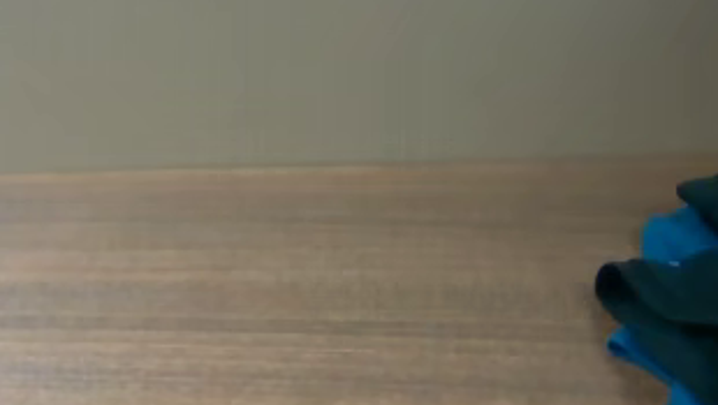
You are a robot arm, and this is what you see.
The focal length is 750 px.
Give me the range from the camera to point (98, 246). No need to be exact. 0.52 metres
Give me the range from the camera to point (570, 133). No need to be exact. 0.62 metres
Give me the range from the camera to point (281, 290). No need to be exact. 0.47 metres
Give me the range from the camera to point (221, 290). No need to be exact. 0.47 metres
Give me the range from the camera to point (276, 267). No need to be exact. 0.49 metres
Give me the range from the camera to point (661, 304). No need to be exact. 0.40 metres
